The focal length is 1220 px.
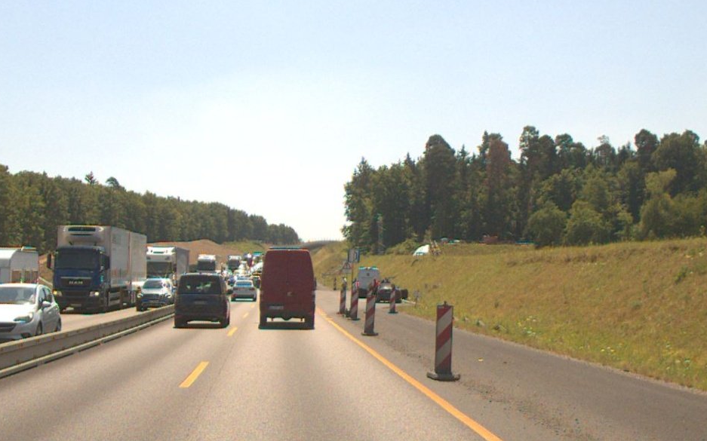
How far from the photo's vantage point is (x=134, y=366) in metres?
22.6

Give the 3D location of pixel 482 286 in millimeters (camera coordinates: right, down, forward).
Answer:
(7439, 3634, 70749)

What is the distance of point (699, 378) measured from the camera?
22819 millimetres

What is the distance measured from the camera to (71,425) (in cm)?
1323

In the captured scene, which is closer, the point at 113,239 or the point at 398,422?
the point at 398,422

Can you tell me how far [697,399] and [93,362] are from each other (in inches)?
468

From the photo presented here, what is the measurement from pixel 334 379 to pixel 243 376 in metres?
1.61

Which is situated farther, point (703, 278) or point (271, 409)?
point (703, 278)

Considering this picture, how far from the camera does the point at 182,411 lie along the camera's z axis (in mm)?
14811

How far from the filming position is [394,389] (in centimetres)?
1825

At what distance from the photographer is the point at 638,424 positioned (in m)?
14.3

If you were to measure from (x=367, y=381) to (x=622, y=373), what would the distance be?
5.68m

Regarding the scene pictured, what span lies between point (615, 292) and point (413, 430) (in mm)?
30749

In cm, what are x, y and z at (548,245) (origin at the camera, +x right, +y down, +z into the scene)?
(1001, 123, 6319)

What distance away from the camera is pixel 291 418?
555 inches

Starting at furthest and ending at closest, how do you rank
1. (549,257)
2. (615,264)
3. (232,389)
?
(549,257)
(615,264)
(232,389)

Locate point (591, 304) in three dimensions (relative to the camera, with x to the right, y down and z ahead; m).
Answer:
(8.39, 2.86, 43.26)

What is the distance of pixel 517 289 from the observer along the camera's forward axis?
2334 inches

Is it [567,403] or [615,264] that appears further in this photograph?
[615,264]

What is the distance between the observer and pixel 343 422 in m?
13.7

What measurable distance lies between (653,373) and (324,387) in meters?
8.33

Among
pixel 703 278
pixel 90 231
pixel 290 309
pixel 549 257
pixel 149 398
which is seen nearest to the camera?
pixel 149 398

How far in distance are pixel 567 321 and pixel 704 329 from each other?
12.4 meters
